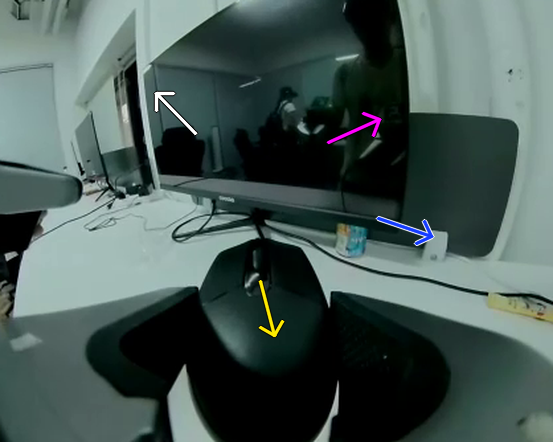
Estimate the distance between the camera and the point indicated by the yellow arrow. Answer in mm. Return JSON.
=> {"result_mm": 86}
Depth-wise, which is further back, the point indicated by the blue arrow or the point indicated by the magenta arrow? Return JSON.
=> {"result": "point indicated by the blue arrow"}
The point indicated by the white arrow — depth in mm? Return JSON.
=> {"result_mm": 397}
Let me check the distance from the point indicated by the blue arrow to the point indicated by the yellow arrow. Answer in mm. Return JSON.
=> {"result_mm": 354}
